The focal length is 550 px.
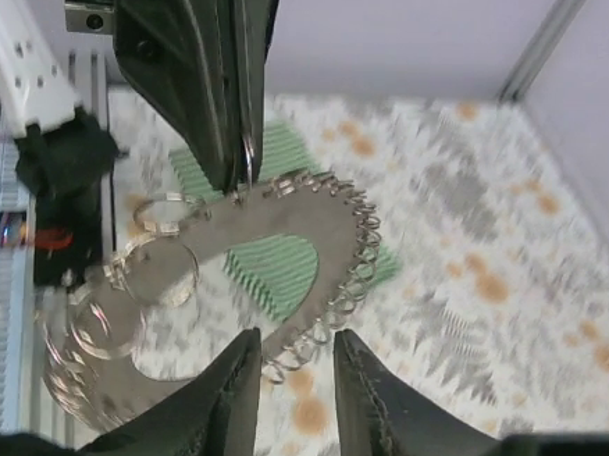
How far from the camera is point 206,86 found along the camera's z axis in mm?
160

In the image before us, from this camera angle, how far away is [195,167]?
2.255ft

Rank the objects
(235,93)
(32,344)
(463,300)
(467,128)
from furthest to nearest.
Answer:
1. (467,128)
2. (463,300)
3. (32,344)
4. (235,93)

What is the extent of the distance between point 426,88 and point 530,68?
18.8 cm

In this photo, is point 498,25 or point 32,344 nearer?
point 32,344

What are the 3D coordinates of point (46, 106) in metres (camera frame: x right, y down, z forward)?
(-0.234, -0.110, 0.499)

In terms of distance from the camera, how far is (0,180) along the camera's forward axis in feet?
2.09

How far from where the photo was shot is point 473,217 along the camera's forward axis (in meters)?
0.79

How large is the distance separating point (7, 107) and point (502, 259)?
61.8 centimetres

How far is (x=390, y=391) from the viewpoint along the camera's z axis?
0.315 feet

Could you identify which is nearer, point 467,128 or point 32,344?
point 32,344

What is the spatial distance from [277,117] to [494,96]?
47.6 centimetres

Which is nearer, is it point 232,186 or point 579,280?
point 232,186

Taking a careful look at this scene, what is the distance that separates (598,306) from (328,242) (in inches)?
26.97

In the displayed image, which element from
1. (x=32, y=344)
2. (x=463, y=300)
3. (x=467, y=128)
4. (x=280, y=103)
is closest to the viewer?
(x=32, y=344)

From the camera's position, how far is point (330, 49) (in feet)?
2.95

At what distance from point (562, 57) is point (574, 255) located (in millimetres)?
367

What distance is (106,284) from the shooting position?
0.15 metres

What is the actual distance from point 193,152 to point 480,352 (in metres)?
0.56

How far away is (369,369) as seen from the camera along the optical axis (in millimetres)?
109

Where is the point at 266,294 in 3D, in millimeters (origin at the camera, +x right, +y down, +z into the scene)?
(-43, 74, 607)

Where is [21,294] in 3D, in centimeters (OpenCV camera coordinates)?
(-29.3, 6.9, 55.5)

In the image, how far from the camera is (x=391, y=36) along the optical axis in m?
0.91
